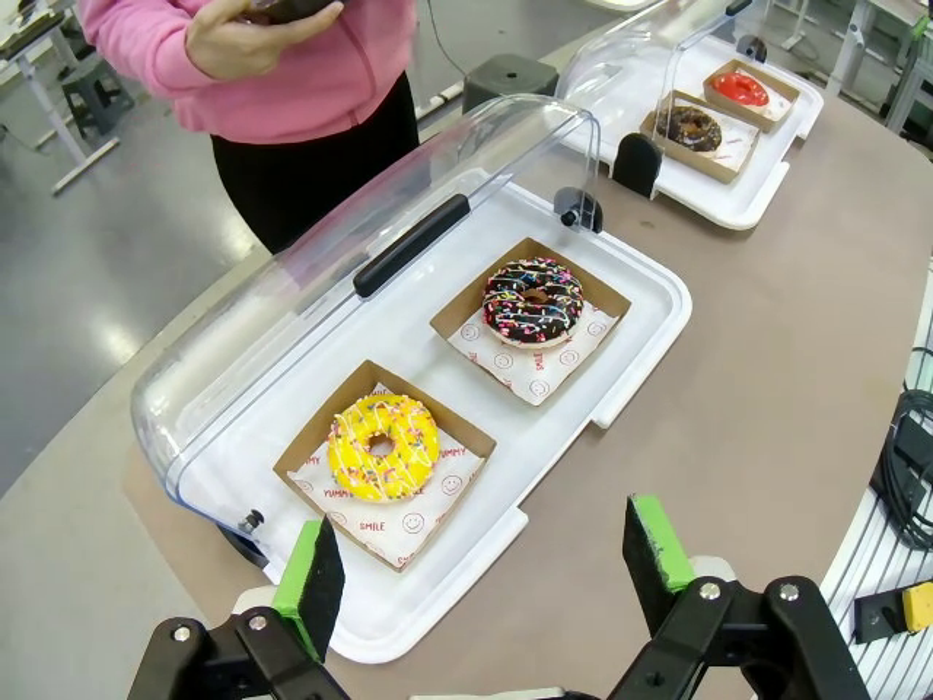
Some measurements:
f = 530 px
On a slide of this picture viewed from its printed side, which way from the sprinkled donut at [532, 299] is the yellow donut at [373, 477], left or right? -> Left
From the camera's view, the space between the yellow donut at [373, 477] and the sprinkled donut at [532, 299] lies on which side of the yellow donut at [373, 477], right or left? -> Right
Would a gripper nudging the cardboard box at [766, 79] straight to the image's vertical midline push it right or left? -> Left
Which of the sprinkled donut at [532, 299] or the yellow donut at [373, 477] would a wiper moving downward from the image's top border reach sooner? -> The sprinkled donut
